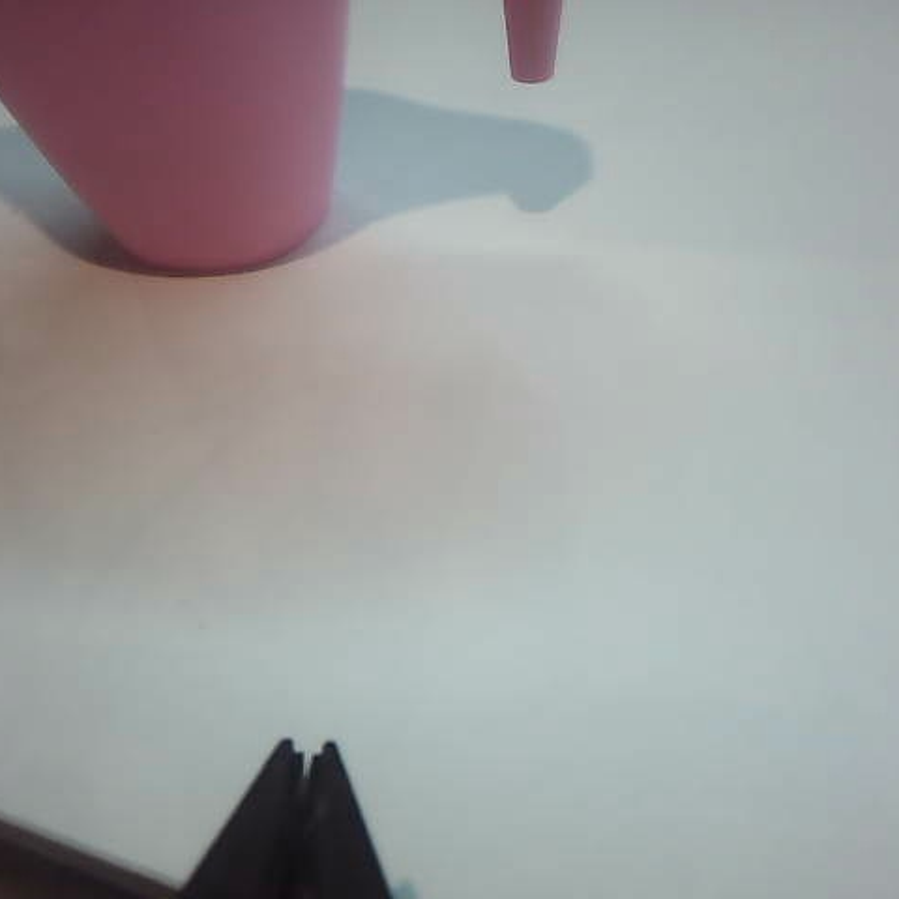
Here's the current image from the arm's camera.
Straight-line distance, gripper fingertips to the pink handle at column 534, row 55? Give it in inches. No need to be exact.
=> 9 in
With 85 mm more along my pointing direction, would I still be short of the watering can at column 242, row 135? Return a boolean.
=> True
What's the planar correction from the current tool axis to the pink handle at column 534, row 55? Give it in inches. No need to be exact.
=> Right by 2 in, up by 2 in
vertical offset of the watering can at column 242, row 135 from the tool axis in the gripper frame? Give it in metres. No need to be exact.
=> Up by 0.03 m
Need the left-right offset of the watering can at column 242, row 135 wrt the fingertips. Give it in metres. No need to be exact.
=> Left by 0.04 m
